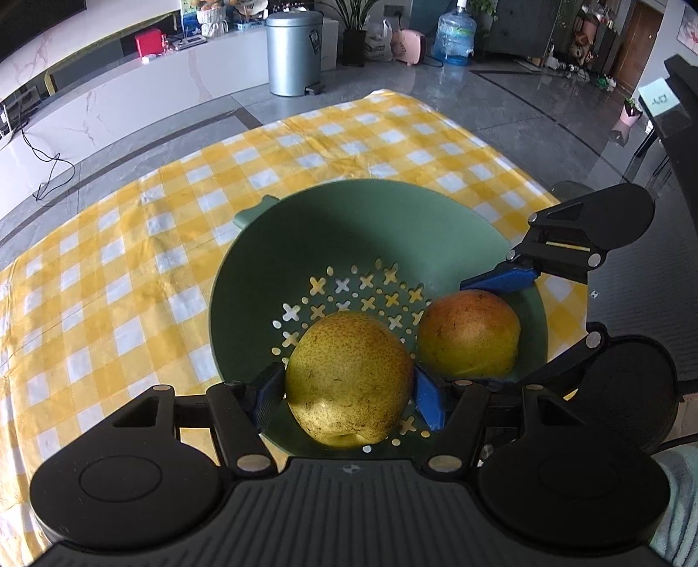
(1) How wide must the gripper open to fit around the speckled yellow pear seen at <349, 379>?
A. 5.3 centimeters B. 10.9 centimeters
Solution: A
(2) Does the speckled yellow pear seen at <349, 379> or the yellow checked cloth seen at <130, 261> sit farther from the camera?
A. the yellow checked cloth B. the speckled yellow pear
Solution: A
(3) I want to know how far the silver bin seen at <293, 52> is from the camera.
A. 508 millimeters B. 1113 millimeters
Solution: B
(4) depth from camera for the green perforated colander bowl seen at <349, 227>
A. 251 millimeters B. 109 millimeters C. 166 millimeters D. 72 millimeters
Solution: A
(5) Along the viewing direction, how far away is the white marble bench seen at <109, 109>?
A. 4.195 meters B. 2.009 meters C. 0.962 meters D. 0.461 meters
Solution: C
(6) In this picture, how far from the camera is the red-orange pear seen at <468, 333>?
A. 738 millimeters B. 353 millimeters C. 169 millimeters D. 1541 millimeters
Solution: C
